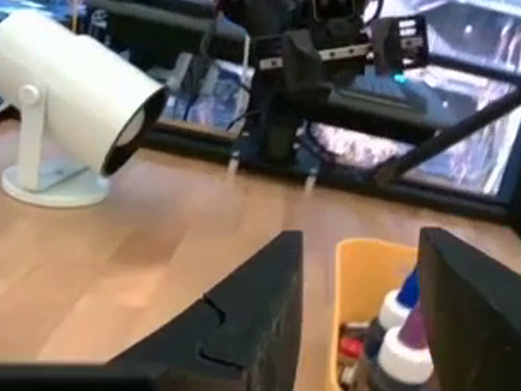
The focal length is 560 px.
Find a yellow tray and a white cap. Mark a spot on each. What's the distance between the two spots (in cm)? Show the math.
Yellow tray: at (376, 263), depth ~ 43.9 cm
White cap: at (403, 360), depth ~ 26.7 cm
Difference in the image plane ~ 1.6 cm
Depth difference = 43.9 - 26.7 = 17.2 cm
Total distance = sqrt(difference in the image plane**2 + depth difference**2) = sqrt(1.6**2 + 17.2**2) = 17.3 cm
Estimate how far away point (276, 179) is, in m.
0.766
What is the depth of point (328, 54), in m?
0.582
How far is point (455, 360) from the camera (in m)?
0.086
